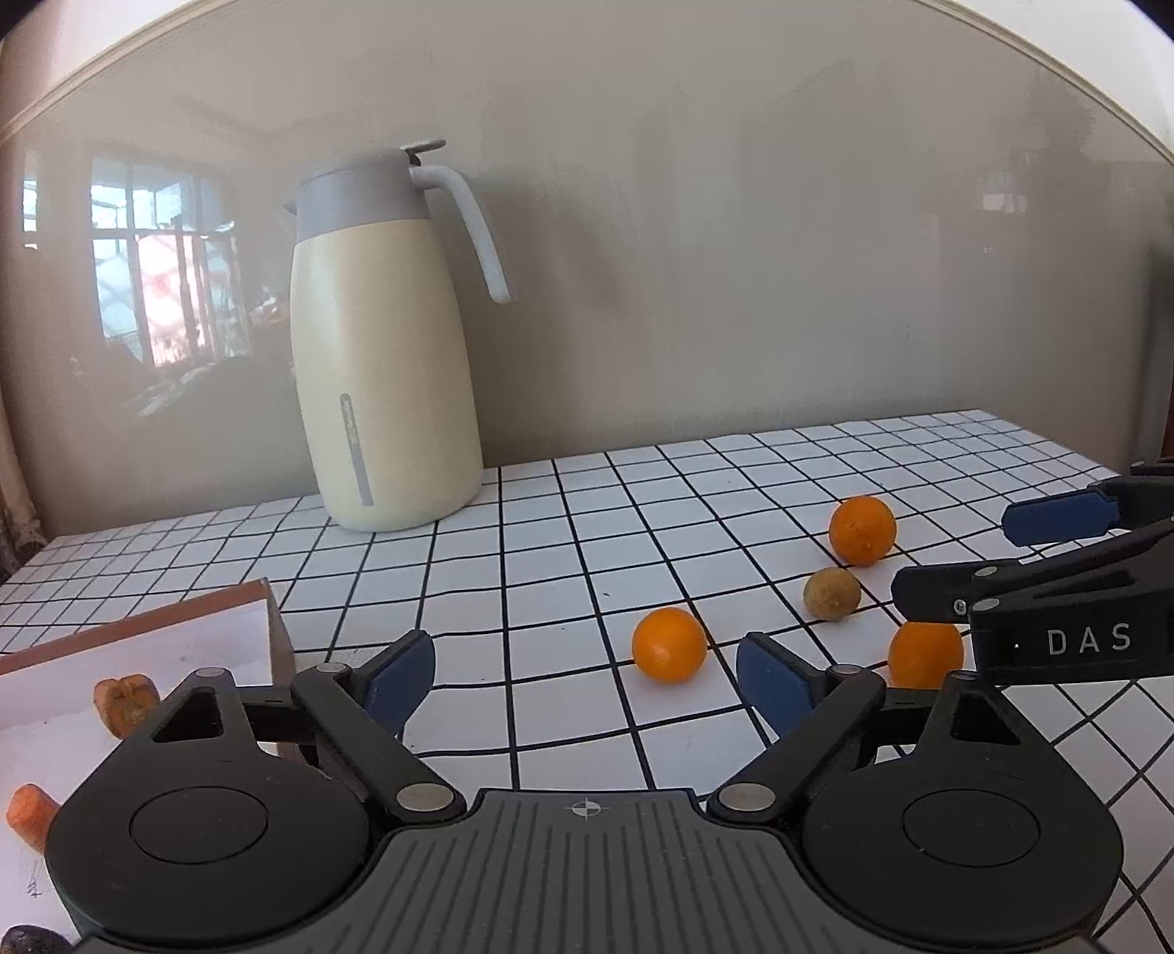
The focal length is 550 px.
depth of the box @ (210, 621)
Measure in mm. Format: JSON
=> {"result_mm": 226}
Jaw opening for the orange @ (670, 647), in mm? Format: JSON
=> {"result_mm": 31}
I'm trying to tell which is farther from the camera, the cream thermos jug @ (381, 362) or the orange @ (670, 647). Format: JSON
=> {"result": "cream thermos jug"}
